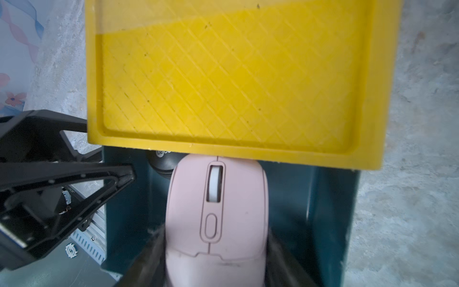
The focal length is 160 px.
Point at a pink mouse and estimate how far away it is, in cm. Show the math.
Position in the image: (217, 198)
Edge pixels: (165, 220), (267, 220)
Apparent span = 267 - 165 = 102 px
True span ≈ 5.6 cm
Depth = focal length · true span / apparent span = 160 · 5.6 / 102 = 8.8 cm
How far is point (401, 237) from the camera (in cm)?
26.6
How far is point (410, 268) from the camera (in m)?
0.266
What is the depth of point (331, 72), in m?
0.083
